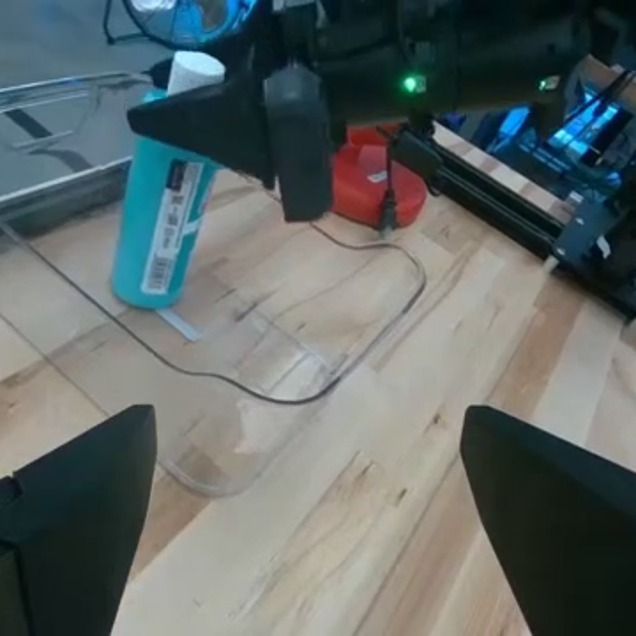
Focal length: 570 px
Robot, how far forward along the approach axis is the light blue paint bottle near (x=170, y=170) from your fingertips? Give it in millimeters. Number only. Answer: 229
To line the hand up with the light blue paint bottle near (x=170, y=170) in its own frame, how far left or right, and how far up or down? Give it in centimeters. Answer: left by 7, up by 3
